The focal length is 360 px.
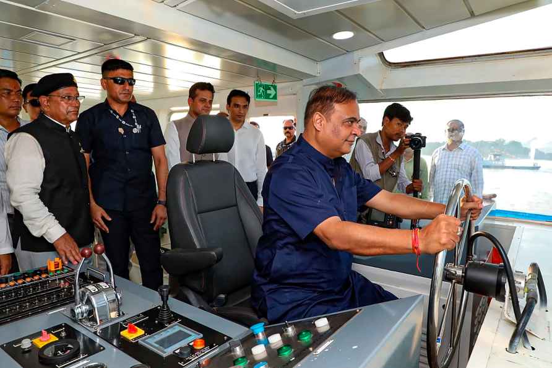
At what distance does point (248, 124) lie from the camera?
371 centimetres

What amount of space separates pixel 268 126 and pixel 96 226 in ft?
14.4

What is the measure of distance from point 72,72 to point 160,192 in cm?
332

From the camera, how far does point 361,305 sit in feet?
4.92

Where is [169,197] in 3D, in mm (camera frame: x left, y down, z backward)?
(503, 66, -1726)

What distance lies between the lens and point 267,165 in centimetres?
512

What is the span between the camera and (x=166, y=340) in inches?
35.0

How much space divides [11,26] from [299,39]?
246 centimetres

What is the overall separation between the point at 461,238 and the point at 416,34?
3.13 meters

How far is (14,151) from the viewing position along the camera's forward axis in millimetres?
1658

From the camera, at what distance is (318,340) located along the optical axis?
0.84 m

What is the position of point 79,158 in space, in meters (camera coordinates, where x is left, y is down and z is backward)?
(1.03, -0.13, -1.90)

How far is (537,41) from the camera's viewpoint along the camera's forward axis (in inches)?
145

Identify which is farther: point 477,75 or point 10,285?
point 477,75

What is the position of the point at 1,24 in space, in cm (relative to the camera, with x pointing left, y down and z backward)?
(212, -123, -281)

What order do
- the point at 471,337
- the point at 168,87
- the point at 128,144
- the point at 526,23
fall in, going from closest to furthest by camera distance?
the point at 471,337, the point at 128,144, the point at 526,23, the point at 168,87

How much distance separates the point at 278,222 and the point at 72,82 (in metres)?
1.31

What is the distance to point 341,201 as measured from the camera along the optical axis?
1.51 metres

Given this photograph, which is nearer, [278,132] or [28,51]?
[28,51]

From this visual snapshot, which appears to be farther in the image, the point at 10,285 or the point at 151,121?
the point at 151,121

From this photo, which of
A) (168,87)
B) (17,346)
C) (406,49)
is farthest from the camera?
(168,87)

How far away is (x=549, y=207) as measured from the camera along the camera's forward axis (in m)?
3.70

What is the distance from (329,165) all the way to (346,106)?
248 millimetres
